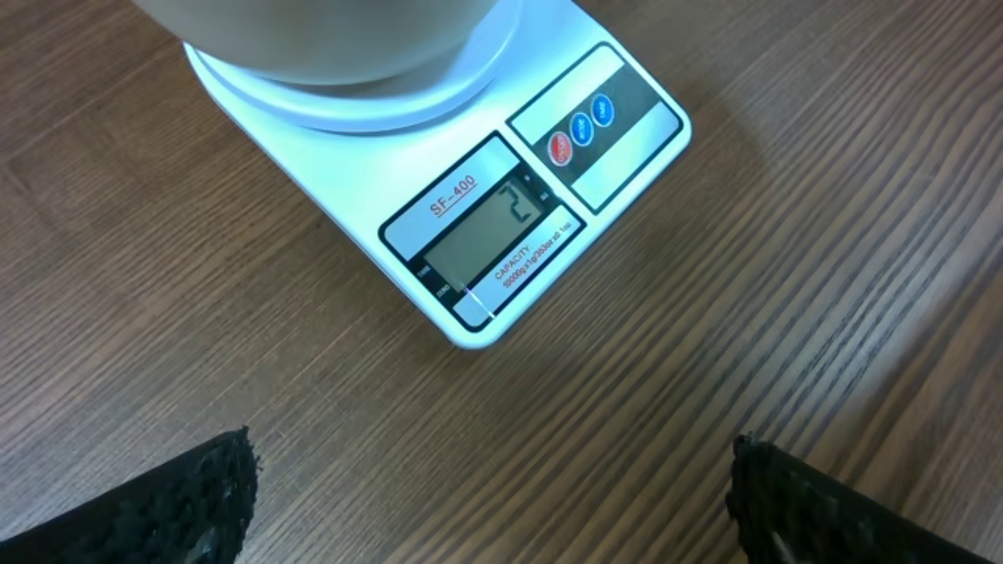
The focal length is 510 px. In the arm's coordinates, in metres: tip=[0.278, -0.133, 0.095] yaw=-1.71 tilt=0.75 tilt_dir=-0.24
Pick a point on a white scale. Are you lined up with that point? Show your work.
White scale: at (475, 162)
Spot straight below the gripper: (471, 448)
Gap right in the image ≈ -0.003 m
Gap up in the image ≈ 0.113 m
Image right, in the arm's axes = (cos(yaw), sin(yaw)) = (cos(-1.71), sin(-1.71)) = (-0.139, -0.990)
Image up, in the arm's axes = (-sin(yaw), cos(yaw)) = (0.990, -0.139)
Move = gap right × image right + gap up × image up = -0.003 × (-0.139, -0.990) + 0.113 × (0.990, -0.139) = (0.112, -0.013) m
Target = tip + move = (0.278, -0.133) + (0.112, -0.013) = (0.390, -0.146) m
Distance to move = √(0.112² + (-0.013)²) = 0.113 m
Lined up (within 0.02 m)? 0.113 ≥ 0.02, so no
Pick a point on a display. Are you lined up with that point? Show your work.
Display: at (499, 220)
Spot straight below the gripper: (471, 448)
Gap right in the image ≈ 0.008 m
Gap up in the image ≈ 0.089 m
Image right, in the arm's axes = (cos(yaw), sin(yaw)) = (cos(-1.71), sin(-1.71)) = (-0.139, -0.990)
Image up, in the arm's axes = (-sin(yaw), cos(yaw)) = (0.990, -0.139)
Move = gap right × image right + gap up × image up = 0.008 × (-0.139, -0.990) + 0.089 × (0.990, -0.139) = (0.087, -0.020) m
Target = tip + move = (0.278, -0.133) + (0.087, -0.020) = (0.365, -0.153) m
Distance to move = √(0.087² + (-0.020)²) = 0.089 m
Lined up (within 0.02 m)? 0.089 ≥ 0.02, so no
